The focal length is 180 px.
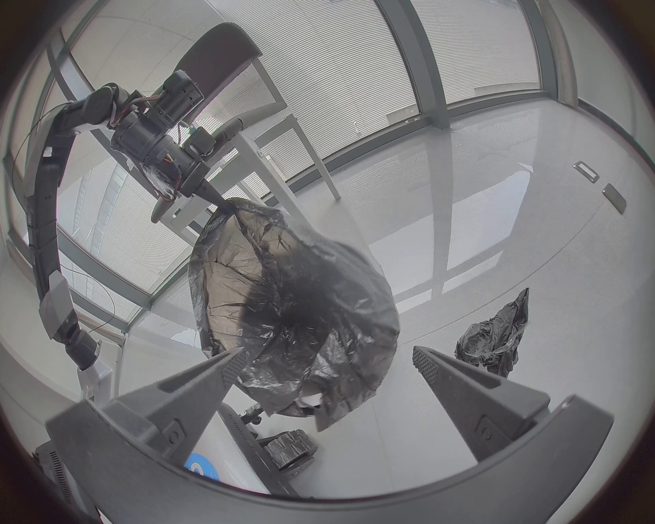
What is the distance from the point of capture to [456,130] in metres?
0.641

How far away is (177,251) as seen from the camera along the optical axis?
43.96 inches

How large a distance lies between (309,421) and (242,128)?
0.603 metres

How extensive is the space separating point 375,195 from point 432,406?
65.8cm

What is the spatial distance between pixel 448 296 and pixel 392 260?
0.173 metres

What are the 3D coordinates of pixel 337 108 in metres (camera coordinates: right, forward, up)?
(0.056, 0.731, 0.788)

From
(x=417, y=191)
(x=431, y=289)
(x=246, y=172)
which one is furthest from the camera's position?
(x=417, y=191)

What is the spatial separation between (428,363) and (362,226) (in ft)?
1.777

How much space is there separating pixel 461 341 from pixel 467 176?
0.567 m

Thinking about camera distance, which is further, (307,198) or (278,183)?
(307,198)

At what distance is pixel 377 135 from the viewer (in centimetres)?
79.5

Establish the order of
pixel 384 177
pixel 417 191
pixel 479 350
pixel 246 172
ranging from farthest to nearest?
pixel 384 177, pixel 417 191, pixel 246 172, pixel 479 350

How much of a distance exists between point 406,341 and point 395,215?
382 mm

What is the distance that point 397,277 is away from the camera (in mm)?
427

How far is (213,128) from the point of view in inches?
26.54

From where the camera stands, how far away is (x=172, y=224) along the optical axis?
0.373m

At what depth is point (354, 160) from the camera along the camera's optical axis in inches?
34.07

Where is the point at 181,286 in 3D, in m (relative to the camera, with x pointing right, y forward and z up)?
(-1.111, 1.101, -0.188)

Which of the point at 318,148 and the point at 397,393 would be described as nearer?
the point at 397,393

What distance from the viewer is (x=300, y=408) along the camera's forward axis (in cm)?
15.0

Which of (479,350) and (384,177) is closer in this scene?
(479,350)

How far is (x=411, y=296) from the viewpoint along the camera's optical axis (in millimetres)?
385

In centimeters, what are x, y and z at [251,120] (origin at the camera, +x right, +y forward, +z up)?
(-12.9, 23.5, 24.1)
